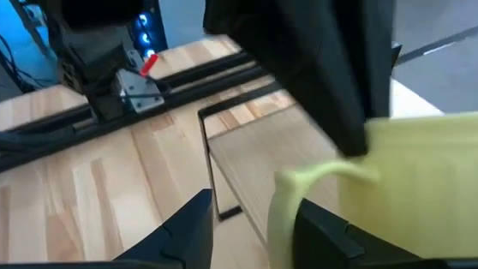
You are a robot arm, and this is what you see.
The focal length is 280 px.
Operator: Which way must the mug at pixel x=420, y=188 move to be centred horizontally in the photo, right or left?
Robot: Left.
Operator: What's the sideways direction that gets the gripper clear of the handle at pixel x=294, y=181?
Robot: Left.
